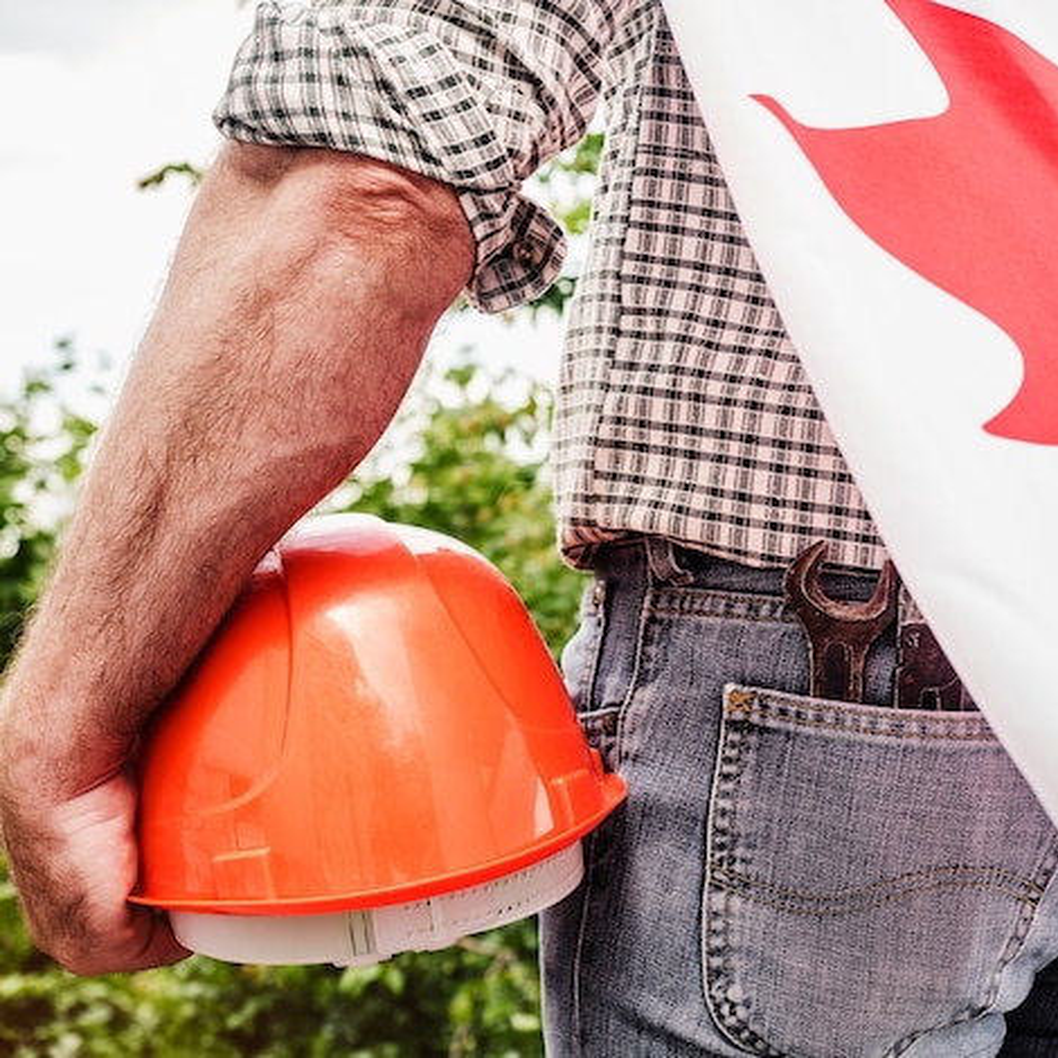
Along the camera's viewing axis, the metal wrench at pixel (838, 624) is one hundred twenty centimetres out.
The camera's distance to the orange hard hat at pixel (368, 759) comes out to one hundred eighteen centimetres.
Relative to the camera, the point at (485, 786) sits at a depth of one hundred nineteen centimetres.
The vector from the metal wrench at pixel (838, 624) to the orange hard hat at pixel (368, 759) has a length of twenty-five centimetres.
